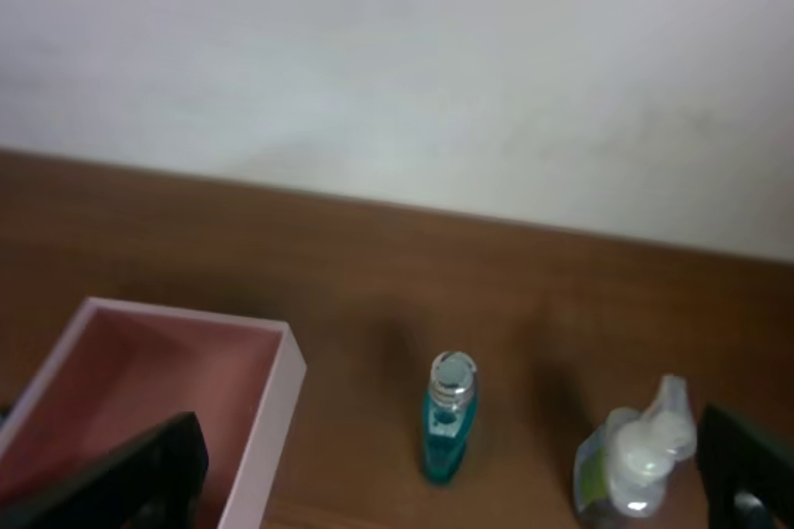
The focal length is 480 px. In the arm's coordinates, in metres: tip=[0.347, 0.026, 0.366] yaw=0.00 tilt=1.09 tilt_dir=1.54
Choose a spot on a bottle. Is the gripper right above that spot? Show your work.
Bottle: at (449, 410)
Spot straight below the gripper: below the image
Error right in the image ~ 0.021 m
Error up in the image ~ 0.093 m
Image right, in the arm's axes = (cos(yaw), sin(yaw)) = (cos(0.00), sin(0.00)) = (1.000, 0.000)
Image up, in the arm's axes = (-sin(yaw), cos(yaw)) = (0.000, 1.000)
Move = error right * image right + error up * image up = 0.021 * (1.000, 0.000) + 0.093 * (0.000, 1.000) = (0.021, 0.093) m
Goal = tip + move = (0.347, 0.026) + (0.021, 0.093) = (0.368, 0.119) m
Length of the move = sqrt(0.021**2 + 0.093**2) = 0.095 m
Lined up (within 0.02 m)? 0.095 >= 0.02, so no
